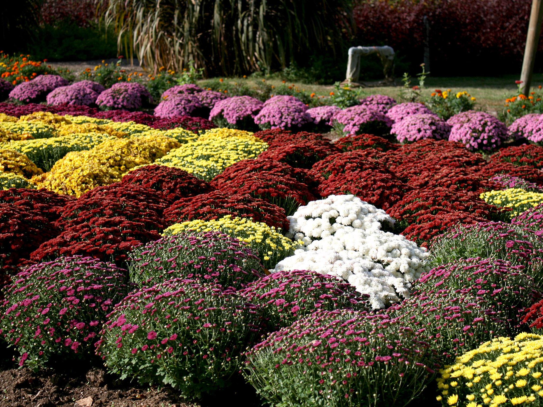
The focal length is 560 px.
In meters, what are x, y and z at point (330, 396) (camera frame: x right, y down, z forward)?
(0.32, 1.05, 3.08)

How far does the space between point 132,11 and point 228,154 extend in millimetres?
11334

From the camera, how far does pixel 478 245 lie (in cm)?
509

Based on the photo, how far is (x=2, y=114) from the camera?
1161 centimetres

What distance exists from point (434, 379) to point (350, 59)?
44.4 ft

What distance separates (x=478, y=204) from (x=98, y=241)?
13.5ft

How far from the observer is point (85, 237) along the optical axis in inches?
209

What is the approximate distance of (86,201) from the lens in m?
5.85

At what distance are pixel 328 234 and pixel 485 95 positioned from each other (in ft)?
37.6

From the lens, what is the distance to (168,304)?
12.3 feet

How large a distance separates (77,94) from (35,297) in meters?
10.9

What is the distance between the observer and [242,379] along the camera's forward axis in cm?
385

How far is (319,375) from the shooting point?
3201 mm

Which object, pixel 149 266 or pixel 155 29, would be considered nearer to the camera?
pixel 149 266

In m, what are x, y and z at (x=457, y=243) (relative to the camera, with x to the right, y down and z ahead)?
(1.75, 0.38, 5.33)

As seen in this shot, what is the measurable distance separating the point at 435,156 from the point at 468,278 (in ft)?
13.8

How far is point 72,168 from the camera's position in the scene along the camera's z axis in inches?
301

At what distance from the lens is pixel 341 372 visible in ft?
10.2

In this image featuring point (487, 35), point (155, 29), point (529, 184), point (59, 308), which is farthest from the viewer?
point (487, 35)

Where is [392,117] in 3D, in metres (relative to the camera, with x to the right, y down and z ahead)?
(2.37, -1.69, 11.06)

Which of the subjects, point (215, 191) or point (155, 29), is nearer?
point (215, 191)

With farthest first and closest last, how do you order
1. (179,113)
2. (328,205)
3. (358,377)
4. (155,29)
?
(155,29) > (179,113) > (328,205) > (358,377)

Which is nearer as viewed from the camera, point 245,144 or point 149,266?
point 149,266
